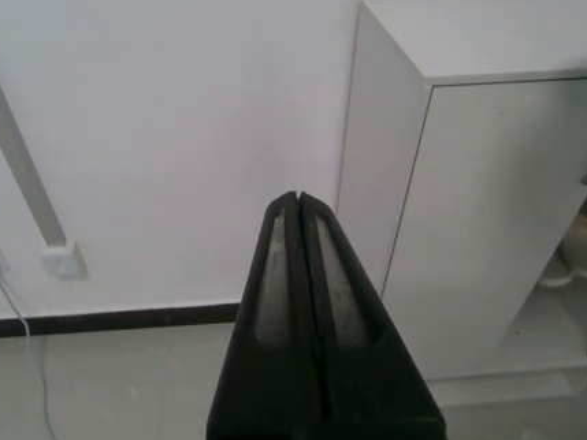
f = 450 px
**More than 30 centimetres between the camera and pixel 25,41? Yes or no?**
Yes.

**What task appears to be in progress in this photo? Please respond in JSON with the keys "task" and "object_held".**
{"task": "unclear; no manipulation is evident", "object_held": null}

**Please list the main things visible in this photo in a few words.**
Black gripper, white cabinet, wall, dark baseboard, floor, cable, wall outlet box

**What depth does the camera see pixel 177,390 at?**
104.8 centimetres.

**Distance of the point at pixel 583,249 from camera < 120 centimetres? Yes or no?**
Yes.

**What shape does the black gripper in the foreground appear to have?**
The gripper appears as a tapered wedge that narrows toward its tip.

